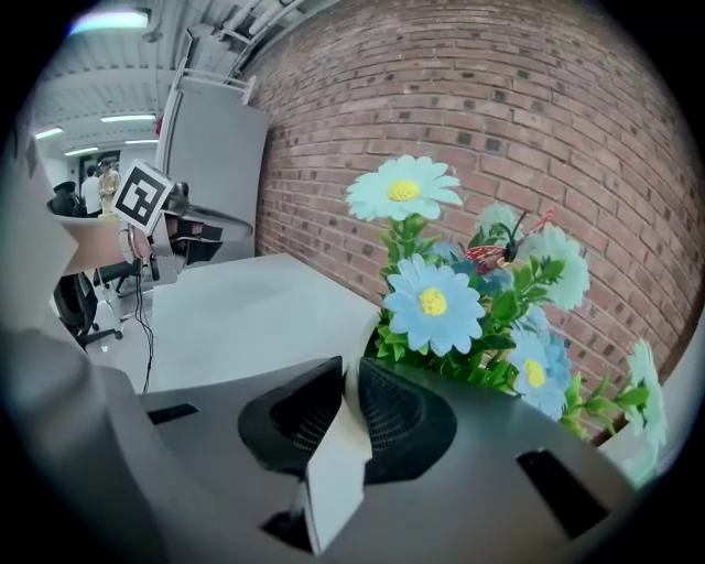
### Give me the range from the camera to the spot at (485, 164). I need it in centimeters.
~31.0 centimeters

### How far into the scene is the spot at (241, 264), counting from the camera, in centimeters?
~62.8 centimeters

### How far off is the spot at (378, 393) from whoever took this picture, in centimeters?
~8.5 centimeters

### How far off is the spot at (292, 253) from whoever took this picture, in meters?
~0.852 meters

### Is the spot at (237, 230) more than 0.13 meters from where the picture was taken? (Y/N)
Y

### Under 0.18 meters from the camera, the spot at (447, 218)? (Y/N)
N

